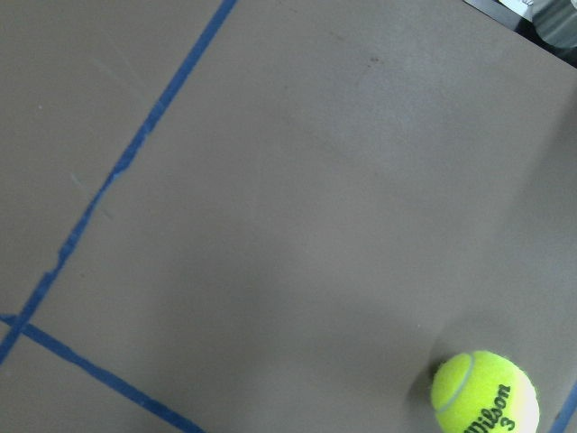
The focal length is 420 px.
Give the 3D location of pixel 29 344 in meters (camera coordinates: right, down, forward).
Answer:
(-0.202, 0.100, 0.322)

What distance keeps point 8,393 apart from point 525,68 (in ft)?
1.58

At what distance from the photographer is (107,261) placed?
0.33 meters

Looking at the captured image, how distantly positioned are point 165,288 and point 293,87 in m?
0.19

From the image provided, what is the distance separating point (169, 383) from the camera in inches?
12.69

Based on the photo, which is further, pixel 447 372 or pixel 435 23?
pixel 435 23

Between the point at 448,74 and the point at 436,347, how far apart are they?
21.8 cm

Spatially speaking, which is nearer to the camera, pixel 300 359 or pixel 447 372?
pixel 447 372

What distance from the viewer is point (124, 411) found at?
0.32 meters

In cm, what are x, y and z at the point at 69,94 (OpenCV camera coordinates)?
(-17.5, -9.6, 33.2)

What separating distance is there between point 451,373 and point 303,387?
0.360 feet

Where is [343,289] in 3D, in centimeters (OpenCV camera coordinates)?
(4.3, 5.8, 32.8)

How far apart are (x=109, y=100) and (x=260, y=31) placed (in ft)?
0.43

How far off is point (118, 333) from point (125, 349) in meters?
0.01

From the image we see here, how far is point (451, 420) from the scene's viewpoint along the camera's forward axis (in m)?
0.28

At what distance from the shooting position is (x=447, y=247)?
0.33 m

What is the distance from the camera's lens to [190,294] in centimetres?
32.6

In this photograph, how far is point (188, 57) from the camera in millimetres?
334

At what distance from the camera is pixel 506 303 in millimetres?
329

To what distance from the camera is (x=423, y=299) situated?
32.8cm

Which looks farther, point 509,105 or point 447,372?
point 509,105
